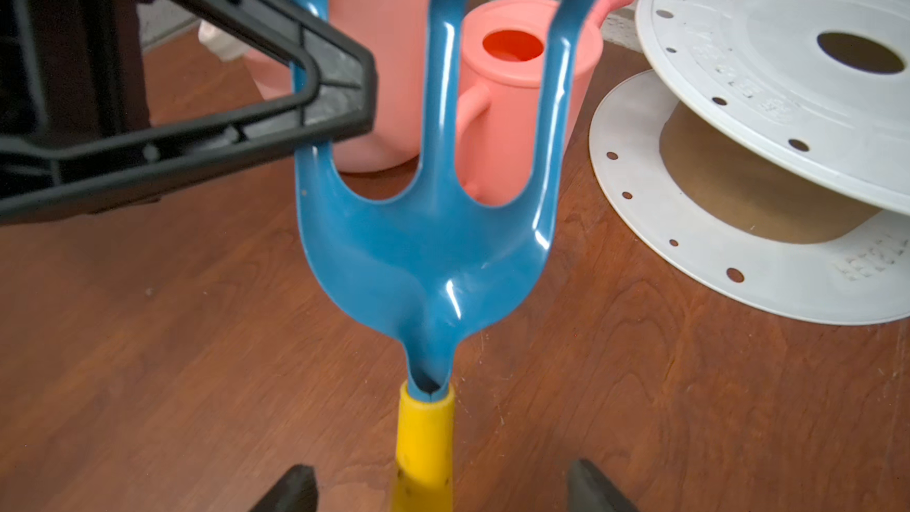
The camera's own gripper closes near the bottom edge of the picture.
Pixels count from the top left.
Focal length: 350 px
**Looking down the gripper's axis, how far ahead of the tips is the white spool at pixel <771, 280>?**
18.0cm.

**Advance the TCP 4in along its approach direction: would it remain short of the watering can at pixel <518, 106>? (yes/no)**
Yes.

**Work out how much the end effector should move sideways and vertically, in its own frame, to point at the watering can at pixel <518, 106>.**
Right 4.5cm, up 8.3cm.

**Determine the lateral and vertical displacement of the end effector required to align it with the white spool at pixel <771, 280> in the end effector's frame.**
Right 24.8cm, down 2.8cm.

